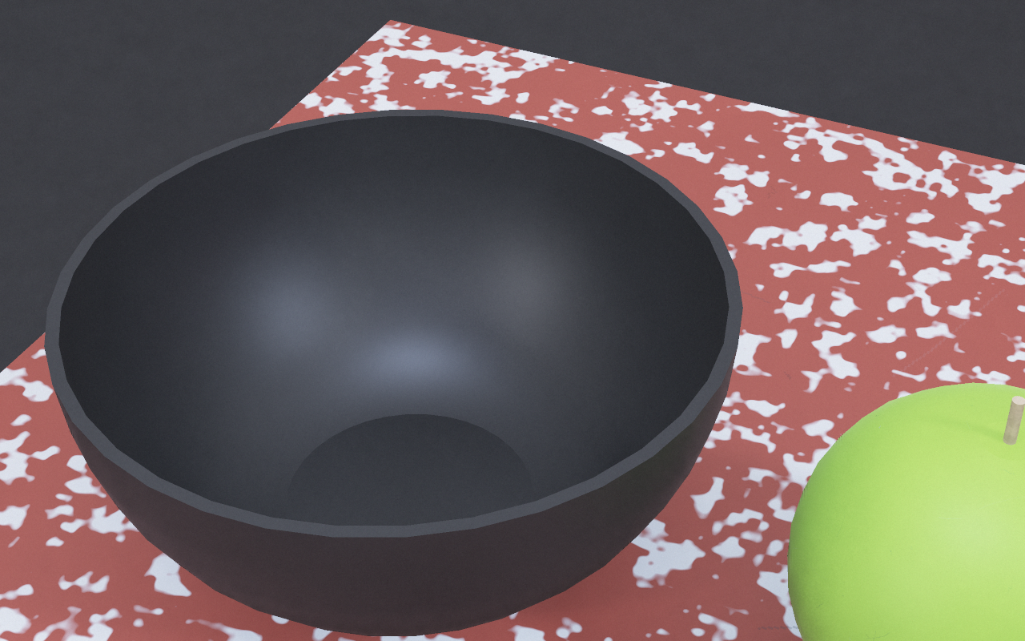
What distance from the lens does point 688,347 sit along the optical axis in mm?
397

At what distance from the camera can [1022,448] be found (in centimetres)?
32.3

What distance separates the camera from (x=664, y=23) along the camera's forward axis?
2541mm

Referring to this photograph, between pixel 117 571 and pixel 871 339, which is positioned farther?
pixel 871 339

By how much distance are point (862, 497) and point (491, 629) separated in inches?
3.84

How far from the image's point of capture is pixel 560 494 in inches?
12.66

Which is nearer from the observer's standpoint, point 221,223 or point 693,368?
point 693,368

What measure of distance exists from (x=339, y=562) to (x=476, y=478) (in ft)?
0.33

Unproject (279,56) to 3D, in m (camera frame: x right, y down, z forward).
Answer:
(-0.340, -0.384, 2.476)

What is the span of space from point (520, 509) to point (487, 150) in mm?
138

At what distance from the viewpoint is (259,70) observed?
244.4cm

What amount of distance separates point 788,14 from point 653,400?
2.24 m

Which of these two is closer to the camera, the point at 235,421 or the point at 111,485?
the point at 111,485

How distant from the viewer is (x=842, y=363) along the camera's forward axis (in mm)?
455

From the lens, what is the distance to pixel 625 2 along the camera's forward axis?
259.6 cm

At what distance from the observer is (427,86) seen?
57.1 centimetres

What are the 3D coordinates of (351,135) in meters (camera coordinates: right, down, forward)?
(-0.041, -0.047, 0.430)
